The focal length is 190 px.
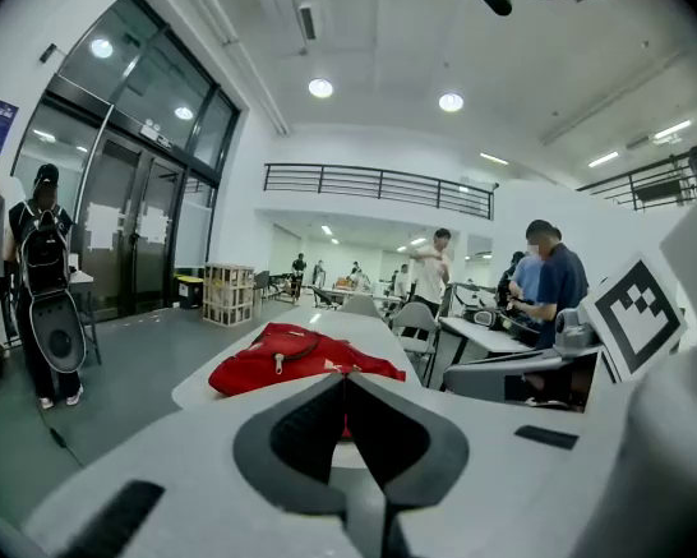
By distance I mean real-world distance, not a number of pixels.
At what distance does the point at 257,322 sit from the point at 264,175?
3713 millimetres

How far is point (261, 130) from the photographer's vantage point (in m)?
3.67

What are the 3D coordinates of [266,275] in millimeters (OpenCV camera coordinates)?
(-1705, -81, 3801)

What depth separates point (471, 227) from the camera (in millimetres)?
4211

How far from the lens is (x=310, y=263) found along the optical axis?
5.87 meters

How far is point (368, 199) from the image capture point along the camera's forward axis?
432.2cm

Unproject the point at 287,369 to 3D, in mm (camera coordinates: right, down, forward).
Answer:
(-128, 193, 376)

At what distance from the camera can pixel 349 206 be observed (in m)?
4.34

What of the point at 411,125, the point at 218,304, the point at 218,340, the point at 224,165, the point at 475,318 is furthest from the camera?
the point at 411,125

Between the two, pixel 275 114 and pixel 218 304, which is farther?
pixel 275 114

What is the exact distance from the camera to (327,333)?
2.933ft

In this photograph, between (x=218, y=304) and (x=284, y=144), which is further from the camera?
(x=284, y=144)

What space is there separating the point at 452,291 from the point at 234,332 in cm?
377.1

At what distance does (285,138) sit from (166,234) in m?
3.84

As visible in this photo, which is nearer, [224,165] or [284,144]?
[224,165]

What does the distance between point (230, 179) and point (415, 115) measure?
14.264ft

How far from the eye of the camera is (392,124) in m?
3.96

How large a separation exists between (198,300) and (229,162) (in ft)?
9.17

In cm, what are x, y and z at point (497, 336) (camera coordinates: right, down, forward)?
(99.0, 38.0, 108.0)

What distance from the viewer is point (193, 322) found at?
227.7 cm

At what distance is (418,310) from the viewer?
6.377 ft

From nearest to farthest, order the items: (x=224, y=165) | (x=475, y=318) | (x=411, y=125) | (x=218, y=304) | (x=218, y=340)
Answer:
(x=475, y=318), (x=218, y=340), (x=218, y=304), (x=224, y=165), (x=411, y=125)

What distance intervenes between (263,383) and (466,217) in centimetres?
522.3
